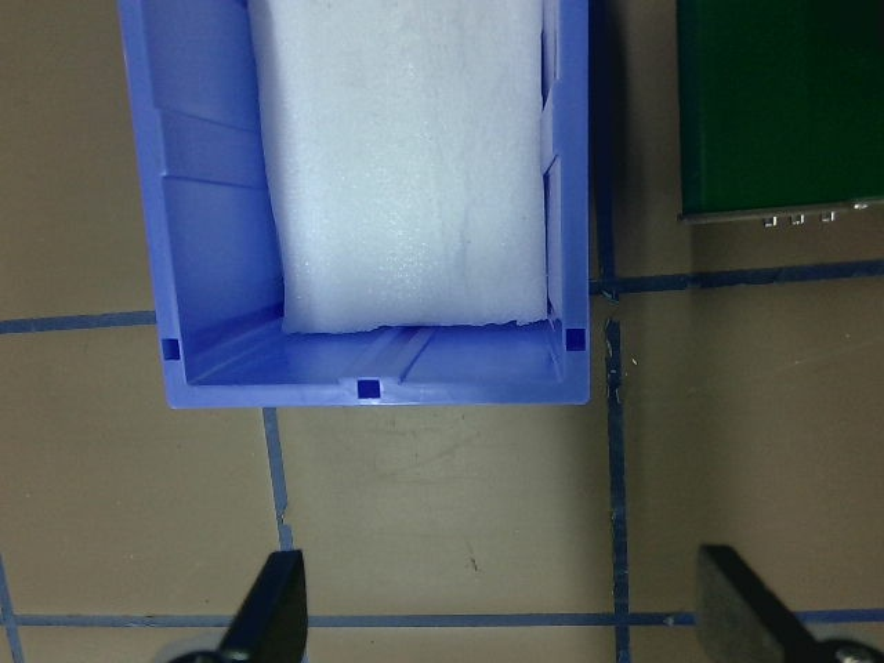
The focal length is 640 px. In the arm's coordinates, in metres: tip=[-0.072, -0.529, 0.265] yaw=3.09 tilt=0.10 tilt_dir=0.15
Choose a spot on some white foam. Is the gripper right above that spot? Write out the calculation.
White foam: at (401, 104)
Where the gripper would land: (508, 364)
Gap right in the picture ≈ -0.060 m
Gap up in the picture ≈ 0.163 m
Picture right, in the arm's axes = (cos(yaw), sin(yaw)) = (cos(3.09), sin(3.09)) = (-0.999, 0.052)
Picture up, in the arm's axes = (-sin(yaw), cos(yaw)) = (-0.052, -0.999)
Move = gap right · picture right + gap up · picture up = -0.060 · (-0.999, 0.052) + 0.163 · (-0.052, -0.999) = (0.051, -0.166) m
New position = tip + move = (-0.072, -0.529) + (0.051, -0.166) = (-0.021, -0.695) m
Distance to move = √(0.051² + (-0.166)²) = 0.174 m
Lined up (within 0.02 m)? 0.174 ≥ 0.02, so no
